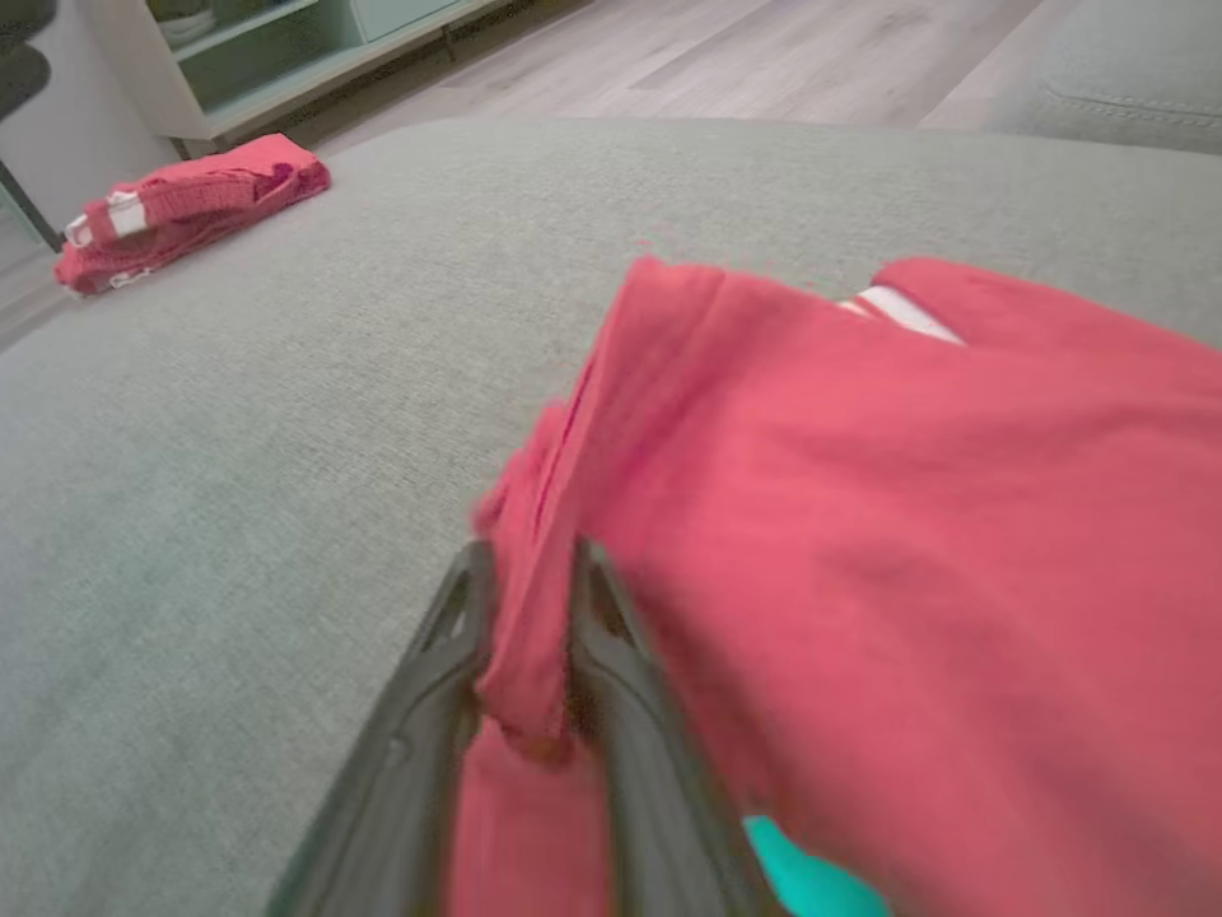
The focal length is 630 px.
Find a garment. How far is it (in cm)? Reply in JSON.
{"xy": [201, 199], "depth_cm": 36.5}
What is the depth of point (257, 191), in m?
0.390
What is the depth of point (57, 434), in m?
0.281
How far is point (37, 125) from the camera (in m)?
1.581
